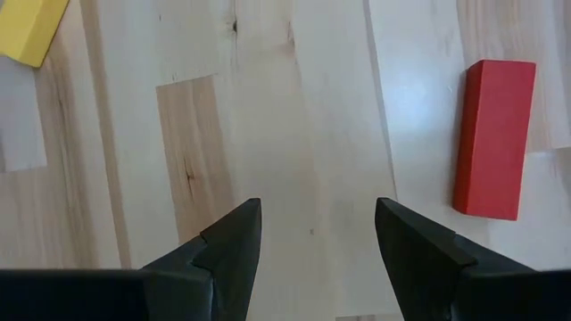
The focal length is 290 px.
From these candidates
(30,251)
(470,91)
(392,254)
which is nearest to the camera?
(392,254)

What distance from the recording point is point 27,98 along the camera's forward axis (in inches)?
7.61

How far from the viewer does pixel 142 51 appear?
17.9cm

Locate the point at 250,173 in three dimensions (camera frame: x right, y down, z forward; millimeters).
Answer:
(-22, 7, 170)

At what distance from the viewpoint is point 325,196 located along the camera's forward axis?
164mm

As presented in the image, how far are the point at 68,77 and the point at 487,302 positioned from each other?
240mm

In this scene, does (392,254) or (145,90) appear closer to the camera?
(392,254)

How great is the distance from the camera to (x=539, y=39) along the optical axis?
0.144 meters

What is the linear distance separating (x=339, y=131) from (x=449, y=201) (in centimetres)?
6.9

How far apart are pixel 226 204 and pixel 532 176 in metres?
0.164

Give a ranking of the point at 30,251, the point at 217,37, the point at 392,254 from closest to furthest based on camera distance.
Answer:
1. the point at 392,254
2. the point at 217,37
3. the point at 30,251

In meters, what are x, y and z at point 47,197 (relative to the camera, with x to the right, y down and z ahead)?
(-0.162, 0.024, 0.193)

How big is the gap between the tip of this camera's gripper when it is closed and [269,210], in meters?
0.064

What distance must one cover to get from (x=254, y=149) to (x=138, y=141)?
0.075m

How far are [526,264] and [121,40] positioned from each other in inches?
10.38

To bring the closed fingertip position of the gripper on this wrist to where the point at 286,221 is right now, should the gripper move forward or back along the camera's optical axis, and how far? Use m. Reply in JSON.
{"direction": "forward", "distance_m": 0.058}

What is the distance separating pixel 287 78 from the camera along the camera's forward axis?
165 millimetres

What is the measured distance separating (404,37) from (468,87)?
1.66 inches

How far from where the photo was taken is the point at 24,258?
19.7cm

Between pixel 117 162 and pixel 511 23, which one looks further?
pixel 117 162

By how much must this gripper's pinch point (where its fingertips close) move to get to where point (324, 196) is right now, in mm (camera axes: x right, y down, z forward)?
(10, 1, 55)

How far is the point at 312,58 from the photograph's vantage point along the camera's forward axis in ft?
0.534

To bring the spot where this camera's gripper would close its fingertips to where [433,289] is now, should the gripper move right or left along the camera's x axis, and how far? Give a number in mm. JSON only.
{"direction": "right", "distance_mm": 24}

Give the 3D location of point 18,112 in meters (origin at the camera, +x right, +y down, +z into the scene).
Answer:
(-0.183, -0.033, 0.195)

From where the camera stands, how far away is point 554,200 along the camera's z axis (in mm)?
145

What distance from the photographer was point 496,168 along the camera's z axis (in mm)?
135

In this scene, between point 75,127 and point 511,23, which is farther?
point 75,127
